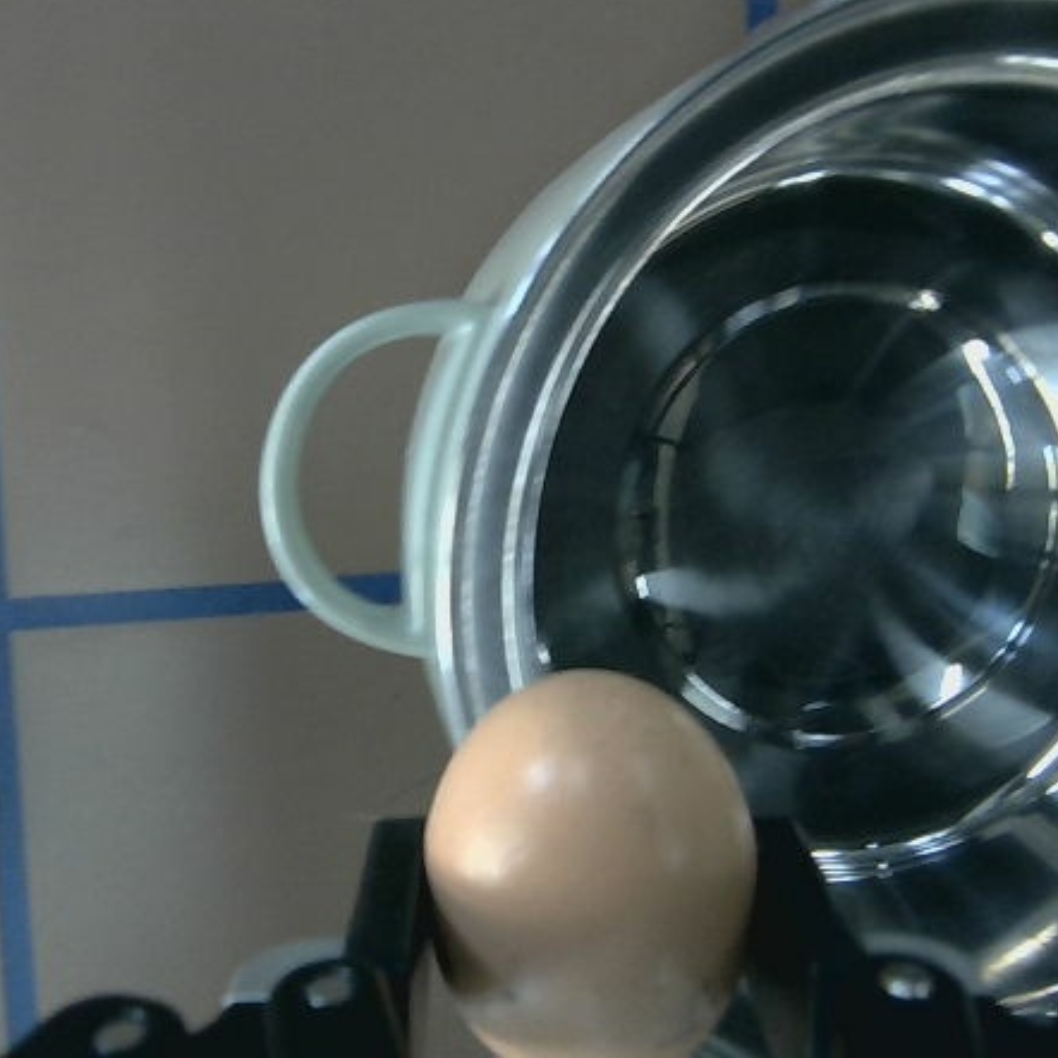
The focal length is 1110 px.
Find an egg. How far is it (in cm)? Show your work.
Location: (590, 819)
Edge pixels: (427, 864), (755, 864)
Span in pixels = 755 - 427 = 328 px
Real span ≈ 4.2 cm
Depth = focal length × real span / span in pixels = 1110 × 4.2 / 328 = 14.2 cm
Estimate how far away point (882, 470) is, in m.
0.327
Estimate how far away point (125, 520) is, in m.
0.336
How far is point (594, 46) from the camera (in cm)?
33.6
